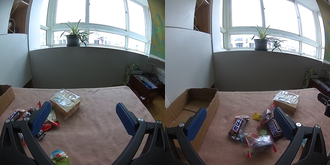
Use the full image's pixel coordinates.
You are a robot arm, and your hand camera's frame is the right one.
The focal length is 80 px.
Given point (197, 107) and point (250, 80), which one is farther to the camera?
point (250, 80)

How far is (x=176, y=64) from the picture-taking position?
0.27 meters

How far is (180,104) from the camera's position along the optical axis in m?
0.23

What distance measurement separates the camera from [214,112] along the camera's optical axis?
258 mm

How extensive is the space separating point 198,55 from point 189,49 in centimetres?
11.9

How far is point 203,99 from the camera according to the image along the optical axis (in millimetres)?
315

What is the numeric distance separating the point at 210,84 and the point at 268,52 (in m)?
0.65

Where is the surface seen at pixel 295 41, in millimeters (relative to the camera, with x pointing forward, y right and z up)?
(1370, 1100, 897)

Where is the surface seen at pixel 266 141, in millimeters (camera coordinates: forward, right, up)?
(146, 48, -136)

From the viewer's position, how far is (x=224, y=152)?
134mm

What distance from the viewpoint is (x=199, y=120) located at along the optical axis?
0.07 metres

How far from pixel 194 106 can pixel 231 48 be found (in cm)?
138.4

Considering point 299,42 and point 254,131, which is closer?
point 254,131

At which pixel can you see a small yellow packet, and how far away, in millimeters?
(257, 116), 253 millimeters

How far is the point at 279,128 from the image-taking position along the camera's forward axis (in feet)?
0.59

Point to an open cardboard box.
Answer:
[189, 108]

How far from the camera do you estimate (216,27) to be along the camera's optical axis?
702mm

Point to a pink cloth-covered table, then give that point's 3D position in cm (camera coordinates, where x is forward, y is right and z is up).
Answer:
(241,100), at (33.9, -2.4, -7.8)

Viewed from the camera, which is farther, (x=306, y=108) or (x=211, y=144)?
(x=306, y=108)

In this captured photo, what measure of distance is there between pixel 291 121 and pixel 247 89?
32.75 inches
